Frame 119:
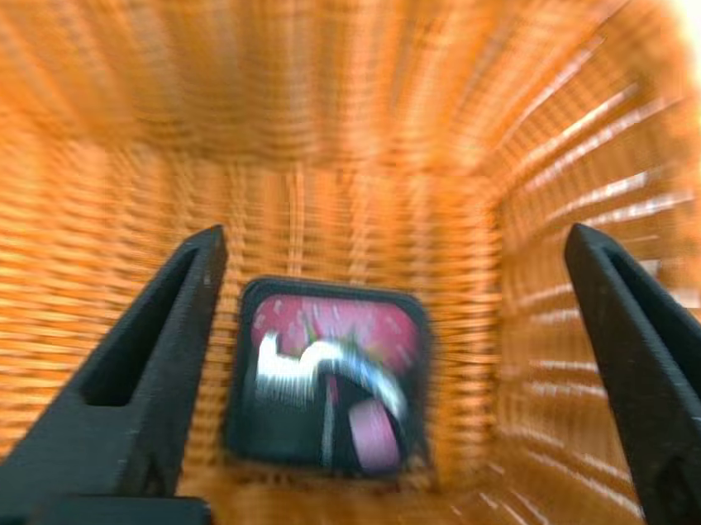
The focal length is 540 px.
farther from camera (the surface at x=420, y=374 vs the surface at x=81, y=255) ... The surface at x=81, y=255.
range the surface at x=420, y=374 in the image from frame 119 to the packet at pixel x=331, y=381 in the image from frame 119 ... 19 mm.
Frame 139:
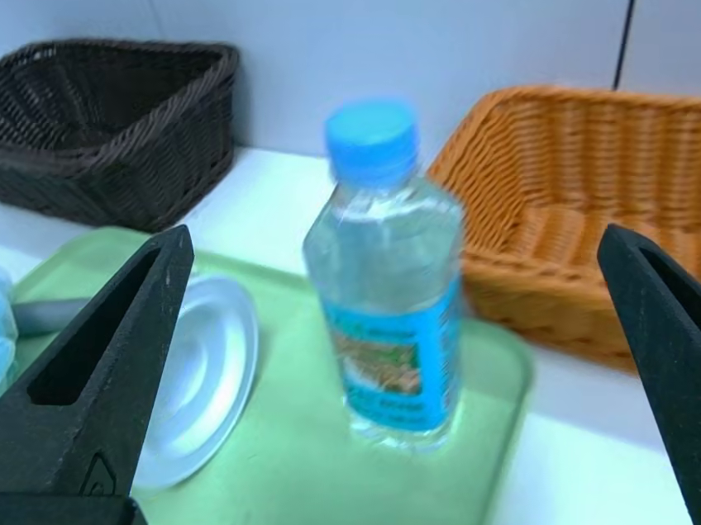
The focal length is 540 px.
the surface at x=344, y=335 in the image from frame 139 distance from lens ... 221 mm.
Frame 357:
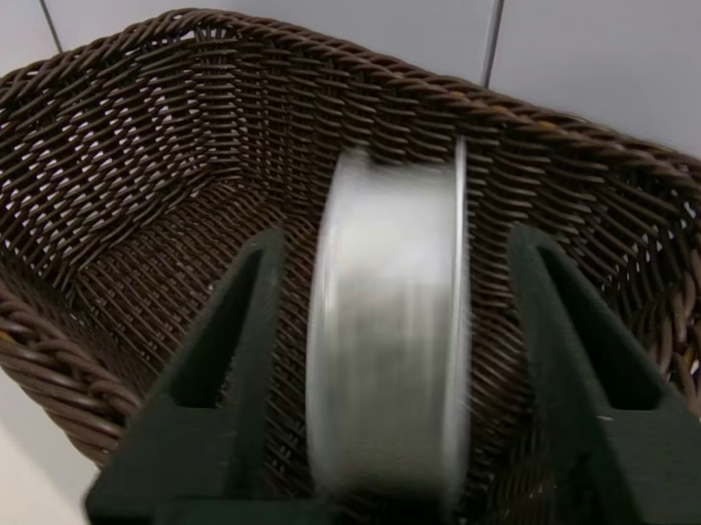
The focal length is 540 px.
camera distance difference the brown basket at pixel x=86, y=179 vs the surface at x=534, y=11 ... 84 mm.
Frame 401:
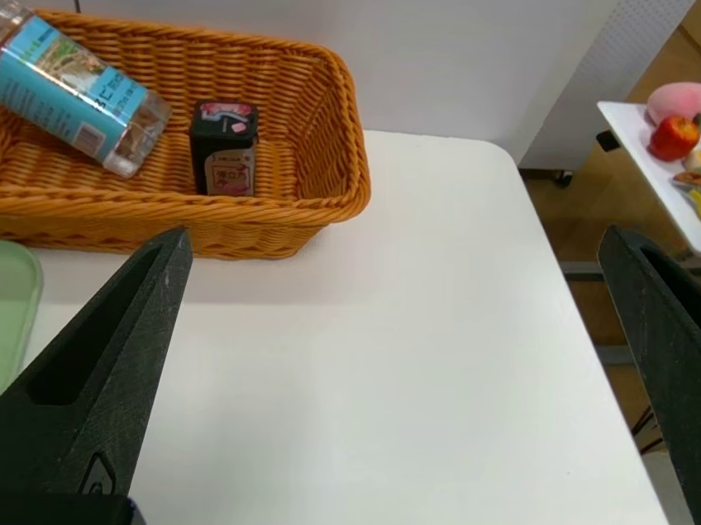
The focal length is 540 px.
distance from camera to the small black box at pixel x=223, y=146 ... 350 mm.
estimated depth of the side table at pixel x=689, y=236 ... 964 mm.
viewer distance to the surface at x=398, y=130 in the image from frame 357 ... 281 mm.
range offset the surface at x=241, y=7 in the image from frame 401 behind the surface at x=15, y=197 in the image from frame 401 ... 126 mm.
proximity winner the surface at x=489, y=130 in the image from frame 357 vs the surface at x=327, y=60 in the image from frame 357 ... The surface at x=489, y=130 in the image from frame 357.
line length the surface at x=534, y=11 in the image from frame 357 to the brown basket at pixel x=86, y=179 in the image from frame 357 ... 249 mm.
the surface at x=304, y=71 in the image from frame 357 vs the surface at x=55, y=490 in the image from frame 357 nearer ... The surface at x=55, y=490 in the image from frame 357.
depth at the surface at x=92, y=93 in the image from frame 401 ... 375 mm.
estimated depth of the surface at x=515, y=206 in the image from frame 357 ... 256 mm.
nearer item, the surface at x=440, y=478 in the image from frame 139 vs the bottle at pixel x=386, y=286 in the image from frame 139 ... The bottle at pixel x=386, y=286 in the image from frame 139.
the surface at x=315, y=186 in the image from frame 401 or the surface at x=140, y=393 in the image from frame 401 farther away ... The surface at x=315, y=186 in the image from frame 401.
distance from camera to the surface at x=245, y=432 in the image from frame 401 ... 330 mm.
